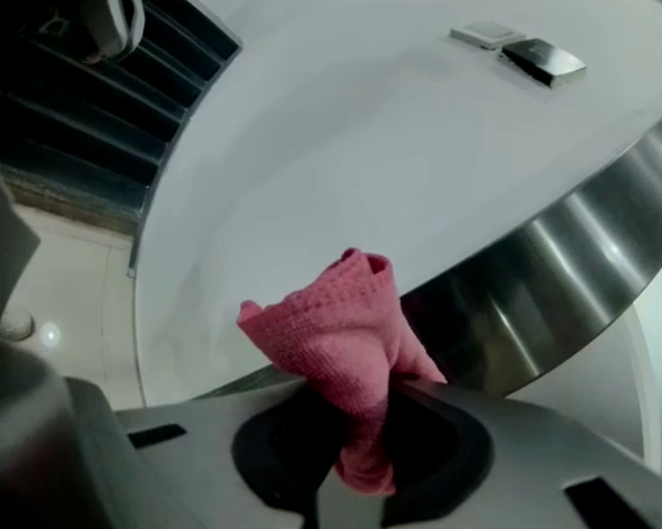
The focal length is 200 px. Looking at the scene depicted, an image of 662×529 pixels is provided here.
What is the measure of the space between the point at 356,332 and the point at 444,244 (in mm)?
101

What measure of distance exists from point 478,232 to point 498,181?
0.156 feet

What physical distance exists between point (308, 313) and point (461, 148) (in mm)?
178

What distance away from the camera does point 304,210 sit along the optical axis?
0.702 ft

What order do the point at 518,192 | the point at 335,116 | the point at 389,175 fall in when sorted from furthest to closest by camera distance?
the point at 335,116
the point at 389,175
the point at 518,192

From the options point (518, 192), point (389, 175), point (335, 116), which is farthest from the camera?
point (335, 116)

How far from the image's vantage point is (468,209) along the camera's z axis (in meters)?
0.124

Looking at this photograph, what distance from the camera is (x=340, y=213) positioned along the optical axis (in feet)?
0.612

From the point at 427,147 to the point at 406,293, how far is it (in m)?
0.133

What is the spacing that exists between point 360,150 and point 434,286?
0.156 metres

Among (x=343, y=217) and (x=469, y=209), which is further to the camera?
(x=343, y=217)

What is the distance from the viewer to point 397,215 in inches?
6.11

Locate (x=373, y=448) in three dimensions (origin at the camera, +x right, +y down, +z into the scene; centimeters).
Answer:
(1.8, 9.5, 7.7)

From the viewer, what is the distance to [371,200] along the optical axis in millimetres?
172

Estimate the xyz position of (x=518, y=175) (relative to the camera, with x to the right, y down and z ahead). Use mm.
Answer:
(140, -73, 105)

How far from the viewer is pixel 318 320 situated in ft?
0.227

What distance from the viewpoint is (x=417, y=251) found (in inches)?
5.54

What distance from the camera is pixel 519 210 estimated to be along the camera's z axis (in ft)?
0.336

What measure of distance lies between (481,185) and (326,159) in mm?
162

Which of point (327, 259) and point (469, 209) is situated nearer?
point (469, 209)

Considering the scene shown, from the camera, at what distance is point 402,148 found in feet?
0.540

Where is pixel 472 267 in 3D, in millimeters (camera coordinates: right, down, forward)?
(95, 1, 113)
